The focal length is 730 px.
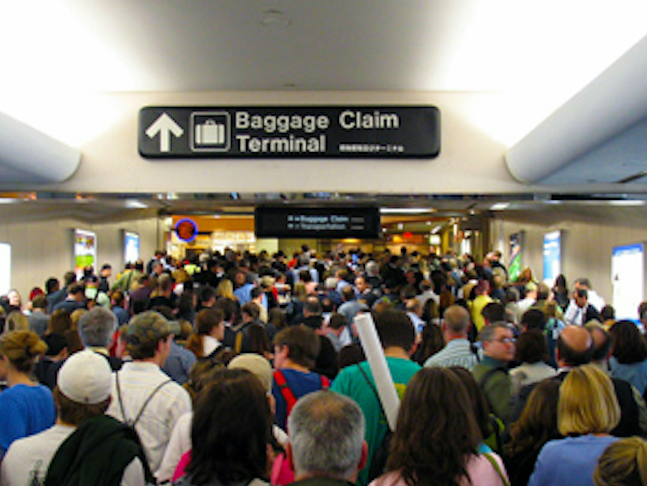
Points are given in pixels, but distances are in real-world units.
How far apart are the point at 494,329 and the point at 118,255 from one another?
14.9 meters

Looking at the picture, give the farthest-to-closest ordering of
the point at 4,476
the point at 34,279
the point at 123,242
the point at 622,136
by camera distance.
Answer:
the point at 123,242 → the point at 34,279 → the point at 622,136 → the point at 4,476

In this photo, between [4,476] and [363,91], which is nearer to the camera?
[4,476]

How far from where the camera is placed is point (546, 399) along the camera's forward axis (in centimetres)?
333

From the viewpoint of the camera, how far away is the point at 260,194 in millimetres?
7595

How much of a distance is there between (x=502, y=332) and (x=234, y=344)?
2543mm

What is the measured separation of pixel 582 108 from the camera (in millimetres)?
5276

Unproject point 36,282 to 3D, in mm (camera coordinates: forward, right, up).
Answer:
(13237, -5269, -720)

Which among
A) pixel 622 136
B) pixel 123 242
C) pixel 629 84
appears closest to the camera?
pixel 629 84

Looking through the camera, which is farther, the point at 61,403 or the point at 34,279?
the point at 34,279

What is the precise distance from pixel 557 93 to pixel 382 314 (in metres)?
4.20

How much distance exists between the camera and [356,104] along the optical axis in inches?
299

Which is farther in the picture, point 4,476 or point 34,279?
point 34,279

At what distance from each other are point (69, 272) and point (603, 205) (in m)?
7.81

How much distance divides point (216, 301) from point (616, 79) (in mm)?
4365

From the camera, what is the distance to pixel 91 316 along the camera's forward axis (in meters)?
4.65

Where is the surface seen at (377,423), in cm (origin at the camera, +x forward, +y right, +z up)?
(352, 26, -88)

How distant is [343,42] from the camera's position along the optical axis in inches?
239

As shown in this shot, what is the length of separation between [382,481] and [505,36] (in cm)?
462

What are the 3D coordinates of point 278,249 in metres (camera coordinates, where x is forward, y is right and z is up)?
(22.03, -1.36, -0.22)

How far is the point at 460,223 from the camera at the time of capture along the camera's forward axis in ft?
74.7

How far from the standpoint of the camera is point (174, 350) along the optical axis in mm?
5238

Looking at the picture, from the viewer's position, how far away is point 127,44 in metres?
6.14
